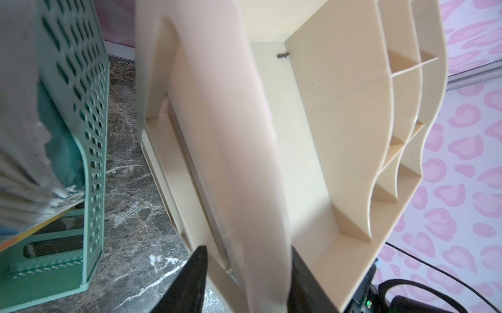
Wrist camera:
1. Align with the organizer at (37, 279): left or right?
left
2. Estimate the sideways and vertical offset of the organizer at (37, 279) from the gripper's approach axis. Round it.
left 21 centimeters, then down 10 centimeters
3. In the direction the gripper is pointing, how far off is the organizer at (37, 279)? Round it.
4 centimeters
